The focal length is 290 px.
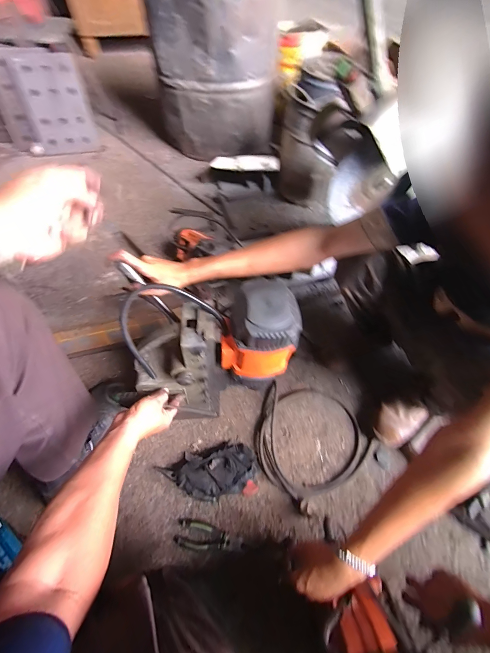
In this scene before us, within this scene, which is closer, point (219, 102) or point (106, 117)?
point (219, 102)

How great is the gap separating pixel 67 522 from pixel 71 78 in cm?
174.5

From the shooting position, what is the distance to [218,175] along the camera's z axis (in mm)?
1321

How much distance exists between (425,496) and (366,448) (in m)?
0.40

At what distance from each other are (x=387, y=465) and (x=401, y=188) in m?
0.69

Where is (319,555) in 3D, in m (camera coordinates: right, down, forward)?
(0.117, 0.359, 0.460)

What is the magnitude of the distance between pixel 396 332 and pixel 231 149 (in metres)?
1.21

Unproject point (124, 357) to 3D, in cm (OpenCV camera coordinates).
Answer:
(-35.4, 9.0, 86.3)

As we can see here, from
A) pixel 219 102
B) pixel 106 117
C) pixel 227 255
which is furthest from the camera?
pixel 106 117

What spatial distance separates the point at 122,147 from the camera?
1.49 metres

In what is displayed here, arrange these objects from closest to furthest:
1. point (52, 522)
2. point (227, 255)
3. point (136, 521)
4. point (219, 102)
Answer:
point (52, 522) < point (227, 255) < point (136, 521) < point (219, 102)

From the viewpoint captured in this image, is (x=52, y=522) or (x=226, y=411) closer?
(x=52, y=522)

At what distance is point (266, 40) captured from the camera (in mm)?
1110

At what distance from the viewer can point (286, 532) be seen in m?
0.68

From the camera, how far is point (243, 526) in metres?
0.68

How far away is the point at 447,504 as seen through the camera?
0.39 metres

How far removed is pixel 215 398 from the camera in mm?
788

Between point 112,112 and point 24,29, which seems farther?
point 112,112

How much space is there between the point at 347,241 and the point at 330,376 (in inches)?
18.54

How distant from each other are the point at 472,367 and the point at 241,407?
541mm

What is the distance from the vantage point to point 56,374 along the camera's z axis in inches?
20.11

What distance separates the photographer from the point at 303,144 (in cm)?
111.1

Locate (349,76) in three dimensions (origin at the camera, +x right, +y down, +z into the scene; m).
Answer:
(0.232, -0.557, 0.652)
